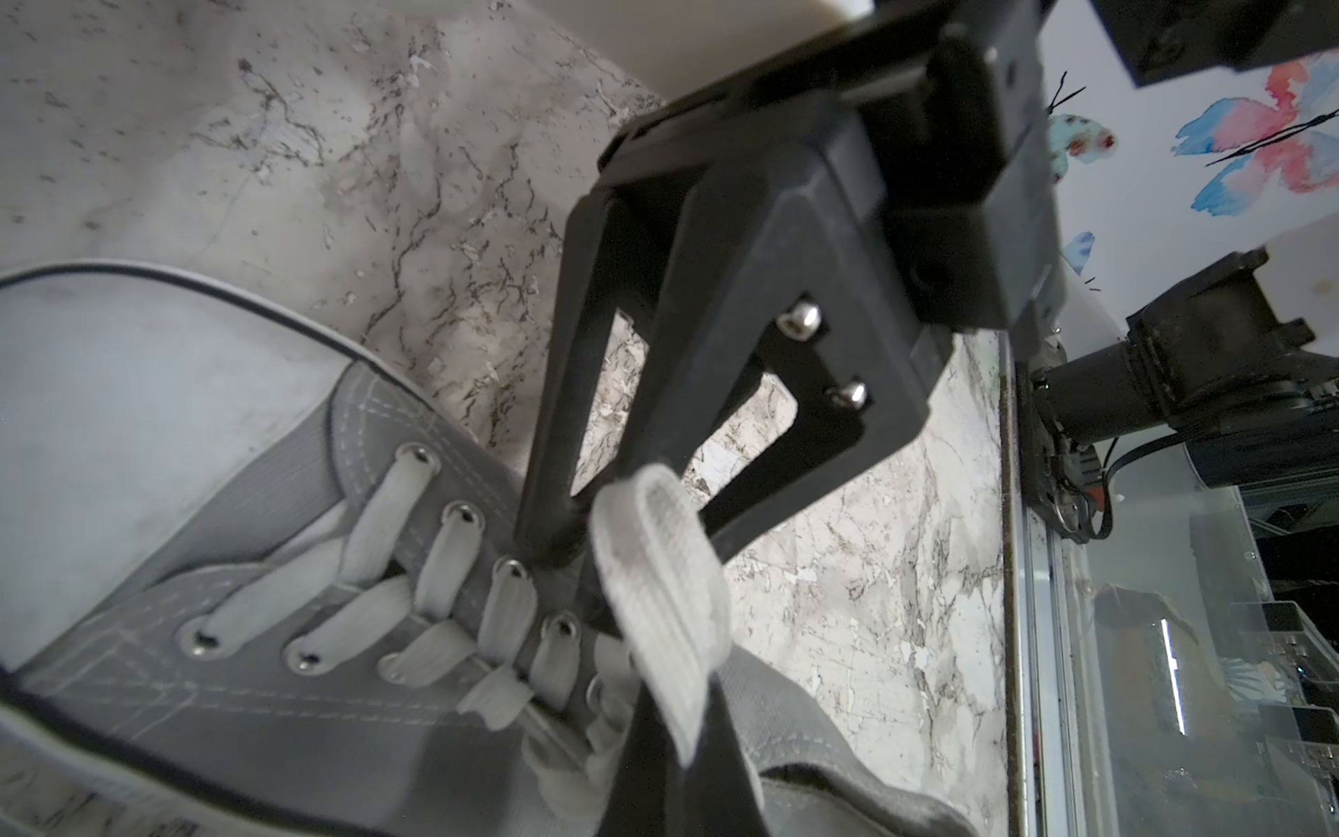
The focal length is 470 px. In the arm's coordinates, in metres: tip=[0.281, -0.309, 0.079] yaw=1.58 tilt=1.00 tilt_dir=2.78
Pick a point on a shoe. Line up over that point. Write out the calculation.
Shoe: pixel (290, 652)
Where the gripper would land: (571, 681)
Gap right in the picture ≈ -0.069 m
Gap up in the picture ≈ 0.007 m
Picture right, in the arm's axes = (cos(yaw), sin(yaw)) = (cos(1.58), sin(1.58)) = (-0.009, 1.000)
Picture up, in the arm's axes = (-sin(yaw), cos(yaw)) = (-1.000, -0.009)
Move = gap right * picture right + gap up * picture up = -0.069 * (-0.009, 1.000) + 0.007 * (-1.000, -0.009) = (-0.006, -0.069) m
New position = tip + move = (0.281, -0.309) + (-0.006, -0.069) = (0.275, -0.378) m
Length of the move = sqrt((-0.006)^2 + (-0.069)^2) = 0.069 m
Lined up already (within 0.02 m)? 0.069 >= 0.02, so no
